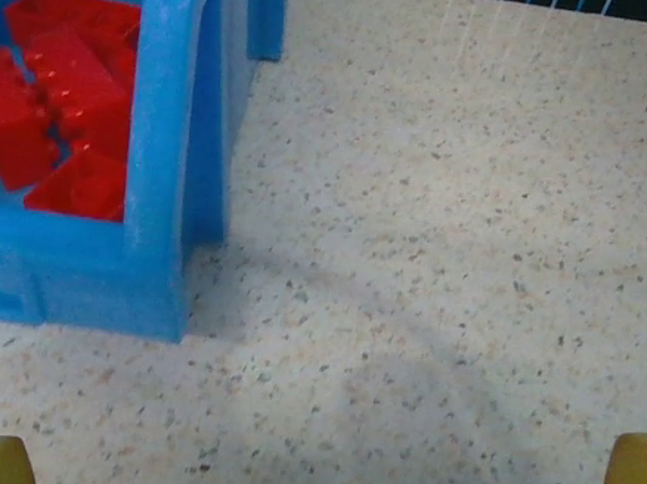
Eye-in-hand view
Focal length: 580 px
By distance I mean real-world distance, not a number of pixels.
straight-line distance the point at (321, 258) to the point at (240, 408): 6.8 cm
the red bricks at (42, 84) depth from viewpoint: 23.3 cm
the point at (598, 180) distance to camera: 27.4 cm
